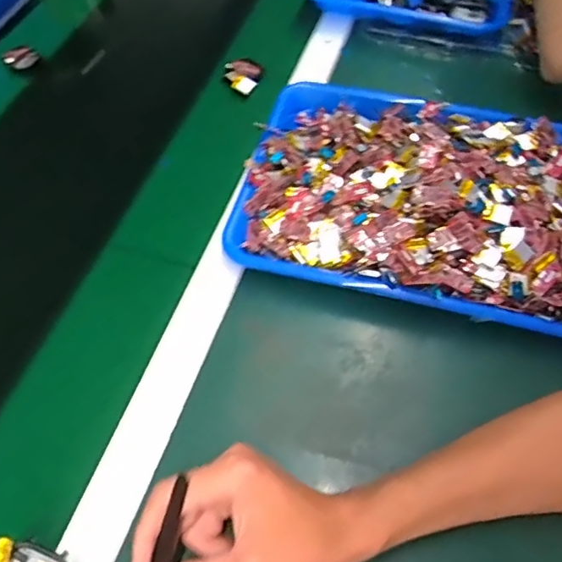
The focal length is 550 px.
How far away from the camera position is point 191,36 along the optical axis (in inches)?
48.35

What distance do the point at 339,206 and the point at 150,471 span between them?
10.80 inches

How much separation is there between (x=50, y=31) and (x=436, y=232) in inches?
23.16

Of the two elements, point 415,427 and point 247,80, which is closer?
point 415,427

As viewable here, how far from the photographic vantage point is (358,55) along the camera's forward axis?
0.732 m

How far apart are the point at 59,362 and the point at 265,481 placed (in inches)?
9.50

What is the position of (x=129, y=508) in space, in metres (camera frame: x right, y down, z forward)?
(-0.107, 0.161, 0.386)

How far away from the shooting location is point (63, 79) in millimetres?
1246

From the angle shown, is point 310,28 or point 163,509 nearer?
point 163,509

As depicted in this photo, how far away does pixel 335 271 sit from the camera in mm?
468

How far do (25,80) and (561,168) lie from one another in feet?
1.958

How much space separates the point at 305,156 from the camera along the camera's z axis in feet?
1.707

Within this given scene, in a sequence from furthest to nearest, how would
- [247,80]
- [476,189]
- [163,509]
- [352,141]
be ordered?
[247,80], [352,141], [476,189], [163,509]

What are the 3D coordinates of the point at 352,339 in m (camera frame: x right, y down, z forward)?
(0.060, 0.049, 0.458)

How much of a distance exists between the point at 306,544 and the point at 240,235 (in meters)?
0.273

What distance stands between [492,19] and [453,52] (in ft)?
0.173

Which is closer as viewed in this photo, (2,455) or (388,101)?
(2,455)

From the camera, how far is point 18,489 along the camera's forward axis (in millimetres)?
450

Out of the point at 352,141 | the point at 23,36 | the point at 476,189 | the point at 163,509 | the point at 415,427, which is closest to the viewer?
the point at 163,509

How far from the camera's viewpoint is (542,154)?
1.671 ft

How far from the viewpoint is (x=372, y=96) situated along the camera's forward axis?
0.575 meters

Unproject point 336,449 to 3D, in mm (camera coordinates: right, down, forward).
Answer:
(42, 126, 410)

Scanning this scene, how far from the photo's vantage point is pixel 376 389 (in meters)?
0.429
